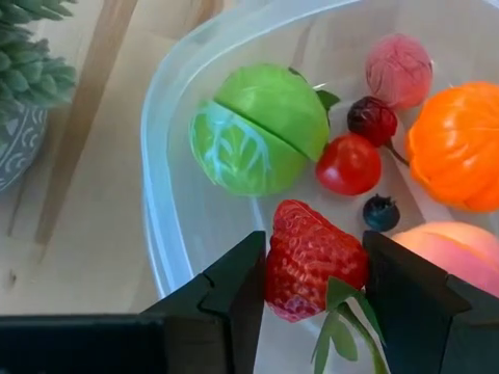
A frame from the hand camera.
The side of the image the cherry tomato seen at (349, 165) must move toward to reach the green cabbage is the left.
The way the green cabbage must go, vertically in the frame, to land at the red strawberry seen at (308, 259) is down.
